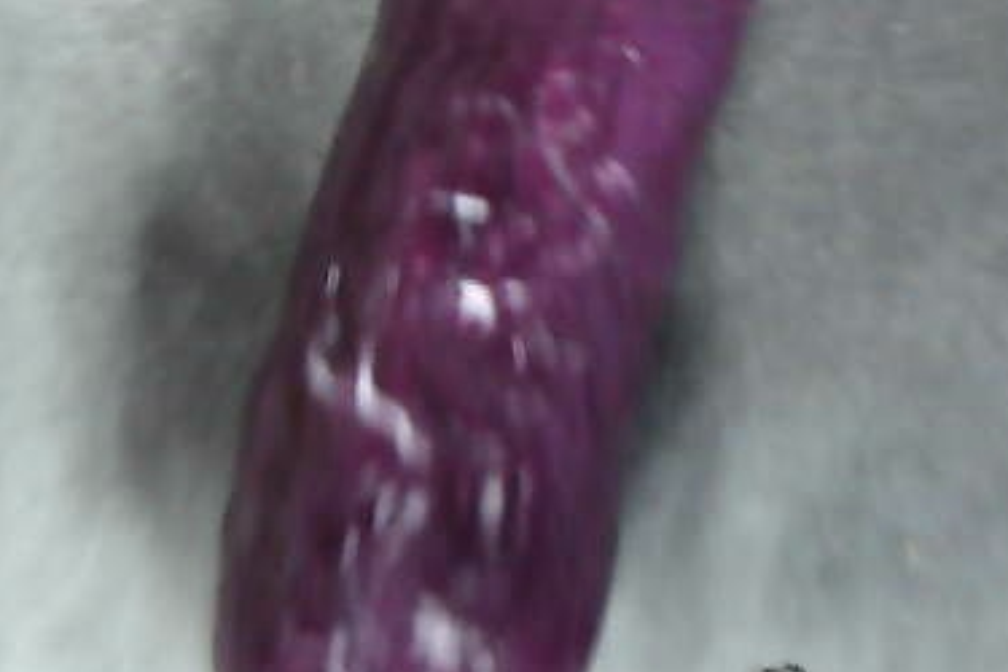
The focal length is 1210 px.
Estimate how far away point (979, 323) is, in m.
0.14
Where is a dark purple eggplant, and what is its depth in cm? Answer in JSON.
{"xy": [439, 415], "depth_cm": 11.8}
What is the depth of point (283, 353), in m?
0.13
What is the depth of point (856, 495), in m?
0.14
